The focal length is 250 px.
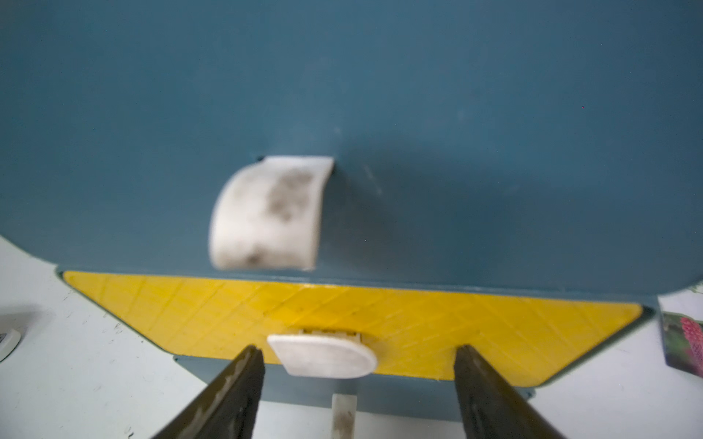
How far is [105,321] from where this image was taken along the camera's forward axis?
22.7 centimetres

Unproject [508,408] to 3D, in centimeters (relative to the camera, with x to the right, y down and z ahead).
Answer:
(4.0, 4.6, 6.3)

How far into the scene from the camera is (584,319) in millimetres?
72

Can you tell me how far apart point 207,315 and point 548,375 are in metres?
0.137

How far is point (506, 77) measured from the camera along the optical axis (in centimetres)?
4.1

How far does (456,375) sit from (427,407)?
6.8 centimetres

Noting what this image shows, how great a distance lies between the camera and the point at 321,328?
3.55 inches

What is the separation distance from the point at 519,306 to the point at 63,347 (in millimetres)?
340

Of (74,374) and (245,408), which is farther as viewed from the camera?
(74,374)

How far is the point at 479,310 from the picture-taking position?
0.074m

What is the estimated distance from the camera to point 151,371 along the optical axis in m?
0.197

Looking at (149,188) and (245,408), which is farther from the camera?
(245,408)

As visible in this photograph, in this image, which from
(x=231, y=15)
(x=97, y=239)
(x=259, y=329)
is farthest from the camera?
(x=259, y=329)

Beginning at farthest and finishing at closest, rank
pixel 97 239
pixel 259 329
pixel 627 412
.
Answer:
pixel 627 412
pixel 259 329
pixel 97 239

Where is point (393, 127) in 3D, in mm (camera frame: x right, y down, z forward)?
(8, -16, 47)

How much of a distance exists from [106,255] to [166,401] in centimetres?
16.8

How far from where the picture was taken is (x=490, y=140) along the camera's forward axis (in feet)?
0.153

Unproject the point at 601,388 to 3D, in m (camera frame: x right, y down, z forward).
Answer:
(0.178, 0.114, 0.176)

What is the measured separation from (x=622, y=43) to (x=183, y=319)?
139mm

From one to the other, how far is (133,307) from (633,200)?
0.153 metres

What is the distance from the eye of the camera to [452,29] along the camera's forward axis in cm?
3.9

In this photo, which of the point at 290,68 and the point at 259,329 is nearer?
the point at 290,68

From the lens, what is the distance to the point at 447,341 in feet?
0.291

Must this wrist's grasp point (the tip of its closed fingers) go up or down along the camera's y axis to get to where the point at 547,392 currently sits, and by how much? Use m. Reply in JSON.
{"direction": "down", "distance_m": 0.066}

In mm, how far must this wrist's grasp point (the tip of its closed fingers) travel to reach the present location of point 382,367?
22

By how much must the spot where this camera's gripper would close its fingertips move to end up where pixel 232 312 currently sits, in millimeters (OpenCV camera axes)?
(-45, -18, -5)

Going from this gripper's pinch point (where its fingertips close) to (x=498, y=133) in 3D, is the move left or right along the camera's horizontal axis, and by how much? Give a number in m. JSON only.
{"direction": "right", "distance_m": 0.026}
